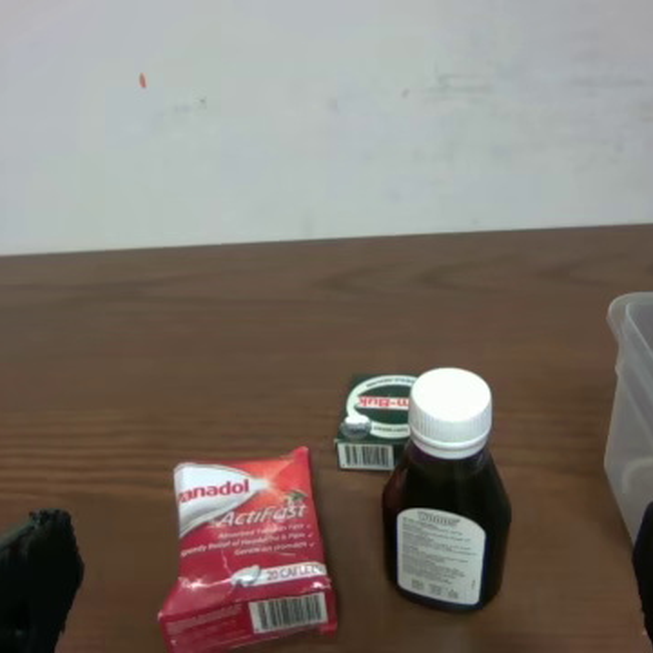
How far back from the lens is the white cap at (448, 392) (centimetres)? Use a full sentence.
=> From the viewpoint of this photo, the white cap at (448, 392) is 21.4 cm away.
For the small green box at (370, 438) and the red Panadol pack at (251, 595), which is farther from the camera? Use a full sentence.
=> For the small green box at (370, 438) versus the red Panadol pack at (251, 595), the deeper object is the small green box.
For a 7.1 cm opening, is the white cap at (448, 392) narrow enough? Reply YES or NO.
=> YES
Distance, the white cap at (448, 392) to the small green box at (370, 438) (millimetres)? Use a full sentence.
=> The vector from the white cap at (448, 392) to the small green box at (370, 438) has a length of 120 mm.
